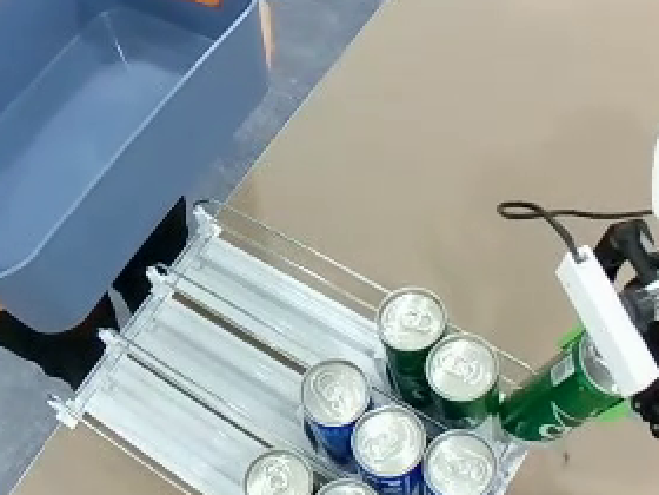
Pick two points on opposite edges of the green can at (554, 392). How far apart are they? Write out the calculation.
True span ≈ 4.6 cm
Endpoints: (538, 374), (581, 423)
Apparent span = √((581 - 538)² + (423 - 374)²) = 65 px
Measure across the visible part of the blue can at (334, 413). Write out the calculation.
True span ≈ 4.1 cm
Endpoints: (304, 413), (363, 413)
Apparent span = 363 - 304 = 59 px
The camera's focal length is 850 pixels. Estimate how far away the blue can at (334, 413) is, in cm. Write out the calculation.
Depth = focal length · true span / apparent span = 850 · 4.1 / 59 = 59.1 cm
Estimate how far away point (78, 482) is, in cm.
74.3
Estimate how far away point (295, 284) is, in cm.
78.7
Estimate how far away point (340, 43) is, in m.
2.12
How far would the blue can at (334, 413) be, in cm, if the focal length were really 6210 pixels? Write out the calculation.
Depth = focal length · true span / apparent span = 6210 · 4.1 / 59 = 431.5 cm
